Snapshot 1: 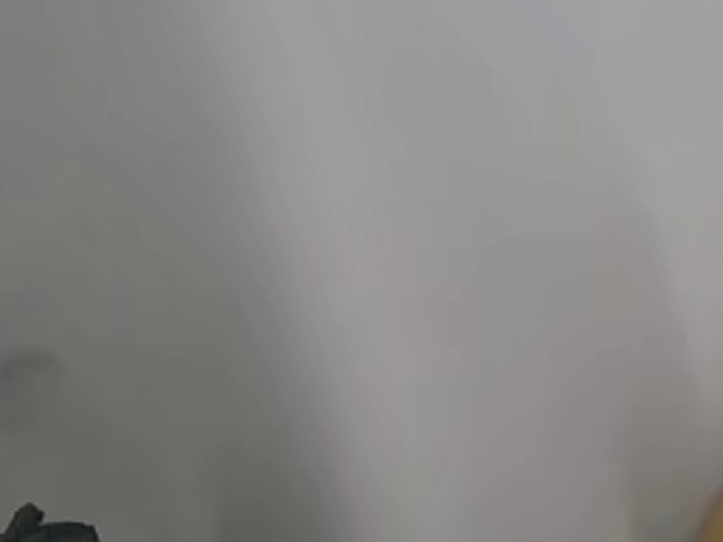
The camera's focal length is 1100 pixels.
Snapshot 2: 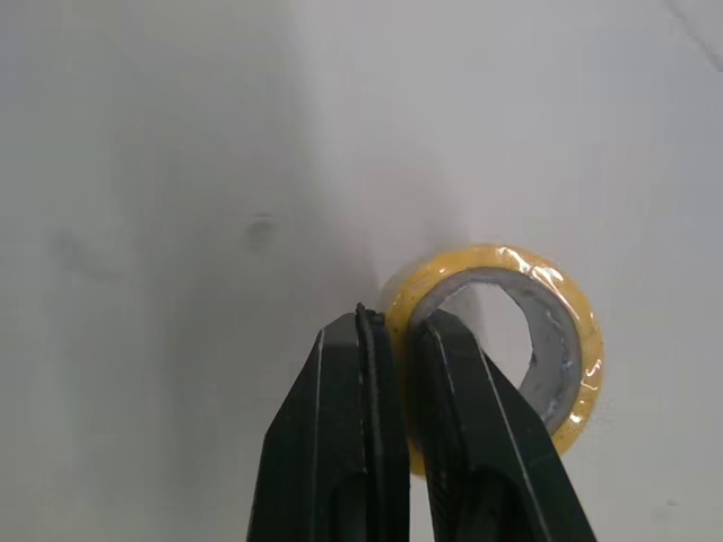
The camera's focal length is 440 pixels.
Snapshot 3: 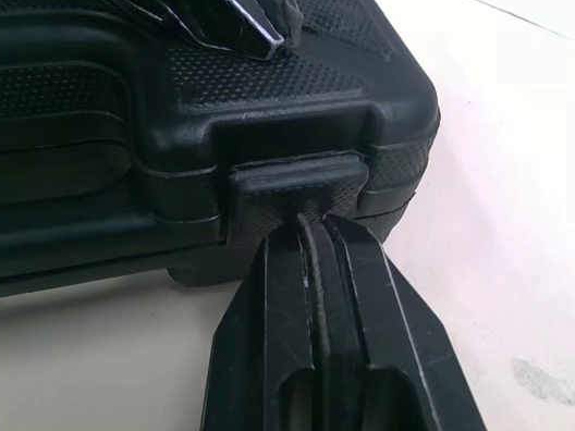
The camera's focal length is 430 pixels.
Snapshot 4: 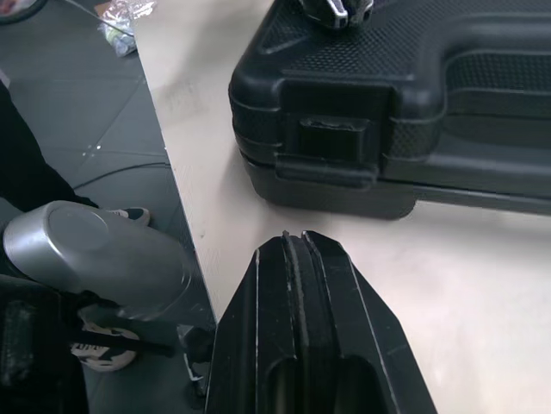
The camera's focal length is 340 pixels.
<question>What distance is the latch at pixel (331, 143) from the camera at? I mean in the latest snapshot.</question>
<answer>It's about 11.6 centimeters away.</answer>
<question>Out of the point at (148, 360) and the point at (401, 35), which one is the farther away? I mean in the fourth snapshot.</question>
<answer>It's the point at (148, 360).</answer>
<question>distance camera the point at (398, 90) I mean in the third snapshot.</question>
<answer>I'd say 8.8 centimeters.</answer>
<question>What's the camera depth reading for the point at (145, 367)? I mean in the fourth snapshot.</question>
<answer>The camera is 78.8 centimeters from the point at (145, 367).</answer>
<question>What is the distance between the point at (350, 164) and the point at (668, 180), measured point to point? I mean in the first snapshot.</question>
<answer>3.6 centimeters</answer>
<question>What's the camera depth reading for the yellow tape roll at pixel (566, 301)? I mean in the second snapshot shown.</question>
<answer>Its depth is about 9.1 centimeters.</answer>
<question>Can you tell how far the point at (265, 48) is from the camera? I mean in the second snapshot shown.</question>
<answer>12.0 centimeters from the camera.</answer>
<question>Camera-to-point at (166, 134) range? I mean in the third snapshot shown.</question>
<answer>The point at (166, 134) sits about 7.6 centimeters away.</answer>
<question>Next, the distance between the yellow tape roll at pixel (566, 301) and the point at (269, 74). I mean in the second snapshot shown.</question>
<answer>I'd say 9.5 centimeters.</answer>
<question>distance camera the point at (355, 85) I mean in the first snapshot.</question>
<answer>That's 12.3 centimeters.</answer>
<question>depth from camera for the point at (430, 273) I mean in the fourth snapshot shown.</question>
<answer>About 12.3 centimeters from the camera.</answer>
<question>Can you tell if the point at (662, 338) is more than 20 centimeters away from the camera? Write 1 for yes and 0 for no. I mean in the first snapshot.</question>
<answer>0</answer>
